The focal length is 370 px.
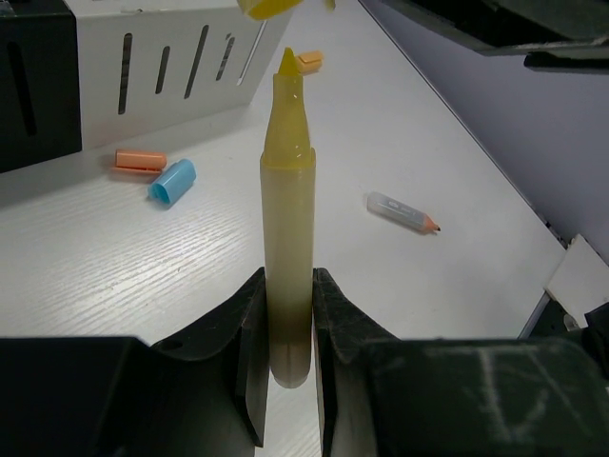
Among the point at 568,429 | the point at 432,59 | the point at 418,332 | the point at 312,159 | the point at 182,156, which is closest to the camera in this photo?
the point at 568,429

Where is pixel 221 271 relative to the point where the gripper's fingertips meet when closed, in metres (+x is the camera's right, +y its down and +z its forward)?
(-0.067, 0.016, 0.166)

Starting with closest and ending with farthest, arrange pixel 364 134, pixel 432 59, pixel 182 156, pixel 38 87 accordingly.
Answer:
pixel 38 87
pixel 182 156
pixel 364 134
pixel 432 59

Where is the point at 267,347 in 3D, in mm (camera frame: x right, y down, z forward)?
(-9, 26, 86)

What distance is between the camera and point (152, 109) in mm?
320

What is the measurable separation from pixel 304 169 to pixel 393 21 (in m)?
0.718

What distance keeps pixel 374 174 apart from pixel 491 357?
44.1 centimetres

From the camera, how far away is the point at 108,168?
0.311 meters

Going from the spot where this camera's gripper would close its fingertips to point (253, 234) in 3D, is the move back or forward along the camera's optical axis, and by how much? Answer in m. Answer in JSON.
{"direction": "forward", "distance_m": 0.196}

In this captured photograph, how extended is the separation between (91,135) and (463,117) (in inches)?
23.92

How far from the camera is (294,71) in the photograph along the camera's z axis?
86 mm

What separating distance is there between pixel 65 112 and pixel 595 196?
70.8 centimetres

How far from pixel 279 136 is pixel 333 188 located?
331mm

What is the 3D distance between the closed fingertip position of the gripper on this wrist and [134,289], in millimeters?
181

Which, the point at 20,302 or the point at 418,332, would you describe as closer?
the point at 20,302

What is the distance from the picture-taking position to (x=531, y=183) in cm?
64.0

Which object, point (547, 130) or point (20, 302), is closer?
point (20, 302)

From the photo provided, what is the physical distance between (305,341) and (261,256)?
266 millimetres

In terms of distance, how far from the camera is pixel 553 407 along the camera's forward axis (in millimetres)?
32

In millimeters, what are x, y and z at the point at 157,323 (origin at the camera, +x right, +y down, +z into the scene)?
(-111, 66, 275)

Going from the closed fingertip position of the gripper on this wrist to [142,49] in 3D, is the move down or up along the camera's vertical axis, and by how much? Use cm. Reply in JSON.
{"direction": "up", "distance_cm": 14.5}

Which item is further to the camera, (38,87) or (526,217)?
(526,217)

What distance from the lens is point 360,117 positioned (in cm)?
50.0

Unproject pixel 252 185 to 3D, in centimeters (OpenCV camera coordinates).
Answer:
(-5.4, -4.8, 37.0)

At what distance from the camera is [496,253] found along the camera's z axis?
50.1 centimetres

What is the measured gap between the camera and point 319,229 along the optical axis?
0.382 meters

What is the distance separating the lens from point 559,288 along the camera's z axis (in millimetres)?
523
